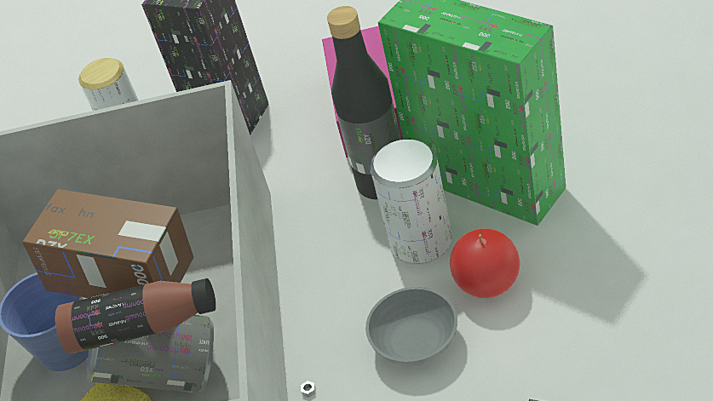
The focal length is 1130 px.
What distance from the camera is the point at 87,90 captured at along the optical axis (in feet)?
4.156

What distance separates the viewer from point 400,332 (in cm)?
110.7

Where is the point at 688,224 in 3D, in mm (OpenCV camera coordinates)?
(334, 24, 1137)

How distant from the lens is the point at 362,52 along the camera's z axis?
1120mm

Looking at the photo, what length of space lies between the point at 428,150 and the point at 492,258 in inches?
4.84

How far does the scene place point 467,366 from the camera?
1.070m

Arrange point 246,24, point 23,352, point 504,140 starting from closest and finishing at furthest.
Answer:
point 504,140 → point 23,352 → point 246,24

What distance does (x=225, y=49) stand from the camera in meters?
1.271

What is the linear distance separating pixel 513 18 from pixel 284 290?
0.364m

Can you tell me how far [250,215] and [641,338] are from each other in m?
0.388

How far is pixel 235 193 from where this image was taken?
3.425 feet

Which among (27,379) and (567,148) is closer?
(27,379)

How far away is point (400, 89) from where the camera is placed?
1.153 metres

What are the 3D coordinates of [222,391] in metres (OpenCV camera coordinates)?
(-0.130, 0.185, 1.101)

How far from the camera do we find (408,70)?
1122 mm

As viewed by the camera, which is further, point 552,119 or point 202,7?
point 202,7

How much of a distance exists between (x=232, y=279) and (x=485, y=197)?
0.282m
